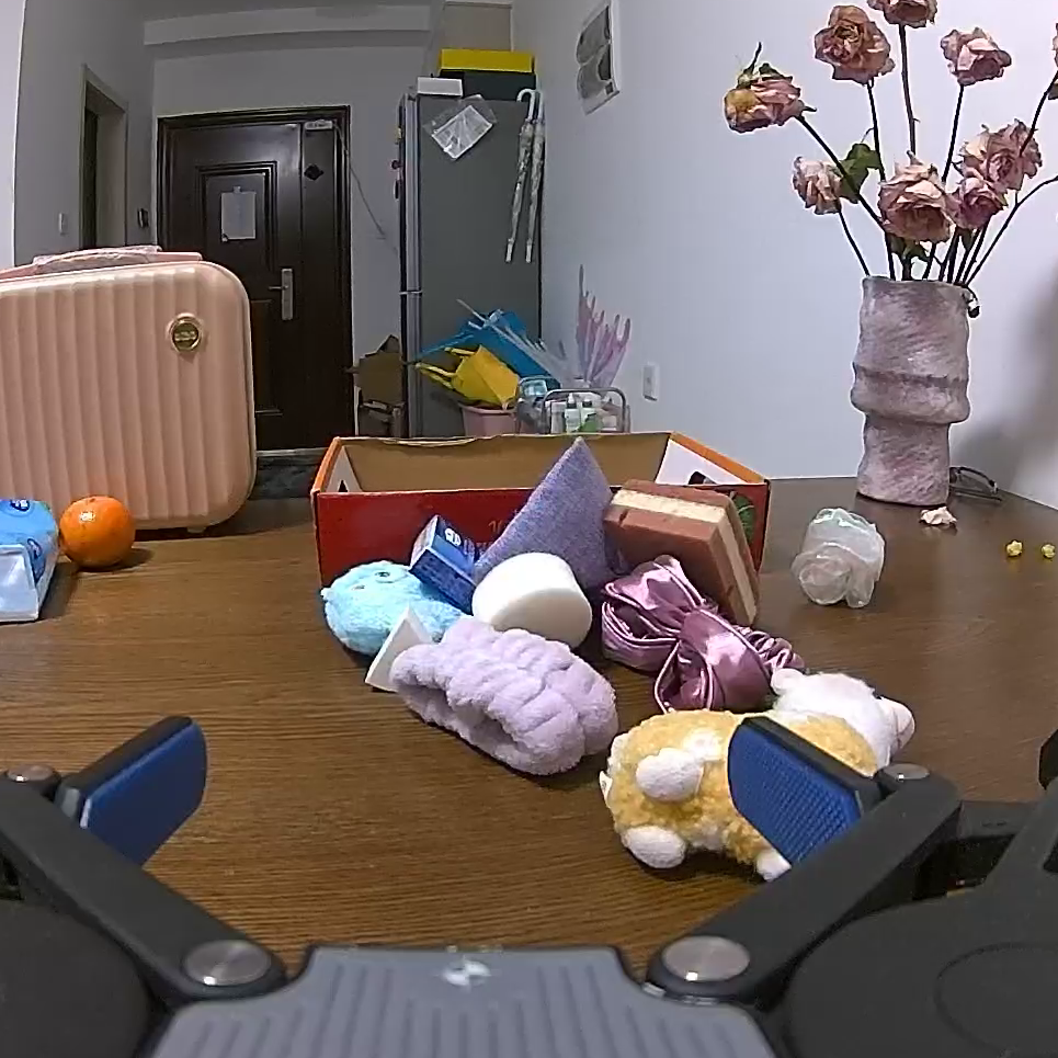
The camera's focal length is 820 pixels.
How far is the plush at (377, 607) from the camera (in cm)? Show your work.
Actual size: about 6.6 cm
Opposite edges: (326, 620), (434, 593)
Size in the image = sqrt((434 - 326)^2 + (620 - 593)^2) = 111 px
Distance = focal length * actual size / size in the image = 820 * 6.6 / 111 = 48.8 cm
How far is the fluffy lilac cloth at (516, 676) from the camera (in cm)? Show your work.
Actual size: about 5.7 cm
Opposite edges: (477, 748), (538, 637)
Size in the image = sqrt((538 - 477)^2 + (748 - 637)^2) = 127 px
Distance = focal length * actual size / size in the image = 820 * 5.7 / 127 = 36.8 cm
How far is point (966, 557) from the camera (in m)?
0.623
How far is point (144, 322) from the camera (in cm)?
63.8
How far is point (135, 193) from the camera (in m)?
4.077
